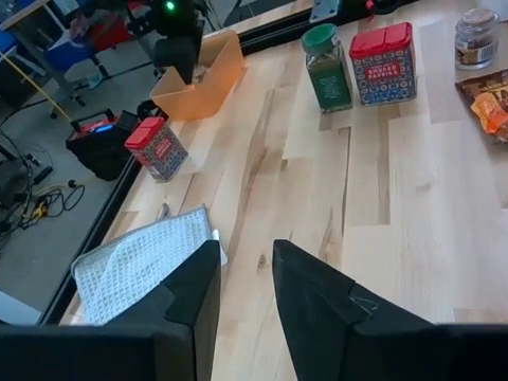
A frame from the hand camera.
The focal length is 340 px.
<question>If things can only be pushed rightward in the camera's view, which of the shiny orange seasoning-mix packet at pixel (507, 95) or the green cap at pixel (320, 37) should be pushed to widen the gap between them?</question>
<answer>the shiny orange seasoning-mix packet</answer>
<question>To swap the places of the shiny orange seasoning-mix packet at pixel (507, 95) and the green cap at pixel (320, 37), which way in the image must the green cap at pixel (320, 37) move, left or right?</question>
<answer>right</answer>
